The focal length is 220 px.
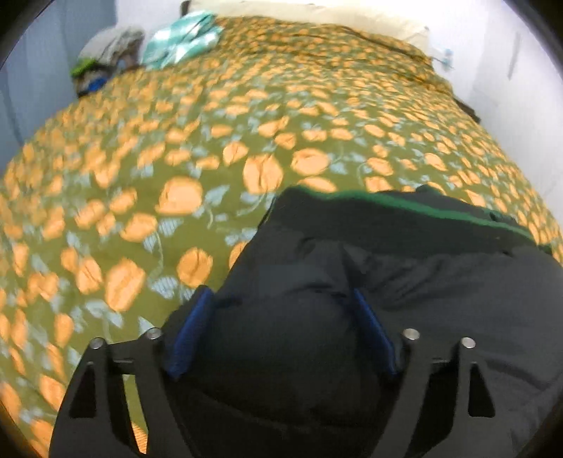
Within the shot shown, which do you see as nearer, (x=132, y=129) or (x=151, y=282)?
(x=151, y=282)

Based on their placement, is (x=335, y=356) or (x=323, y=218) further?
(x=323, y=218)

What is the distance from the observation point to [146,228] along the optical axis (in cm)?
15.3

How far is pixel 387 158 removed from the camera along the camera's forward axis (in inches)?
9.90

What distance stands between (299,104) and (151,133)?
0.24 meters

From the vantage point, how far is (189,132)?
24.0cm

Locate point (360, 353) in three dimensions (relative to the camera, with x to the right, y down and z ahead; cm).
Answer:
(3.8, 5.5, 8.3)

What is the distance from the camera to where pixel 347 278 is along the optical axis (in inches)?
4.69

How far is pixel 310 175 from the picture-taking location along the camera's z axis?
204mm

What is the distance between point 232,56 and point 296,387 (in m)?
0.98

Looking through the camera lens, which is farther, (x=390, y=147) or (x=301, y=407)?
(x=390, y=147)

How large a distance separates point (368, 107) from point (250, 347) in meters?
0.46

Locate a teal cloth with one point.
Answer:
[183, 39]

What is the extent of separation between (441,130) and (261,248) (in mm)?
516

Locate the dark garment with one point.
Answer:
[405,268]

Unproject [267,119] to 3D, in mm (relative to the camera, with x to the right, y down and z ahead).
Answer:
(-14, -160, 275)

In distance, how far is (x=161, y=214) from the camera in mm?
163

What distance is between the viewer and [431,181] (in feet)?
0.78

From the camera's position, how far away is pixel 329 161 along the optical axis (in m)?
0.22
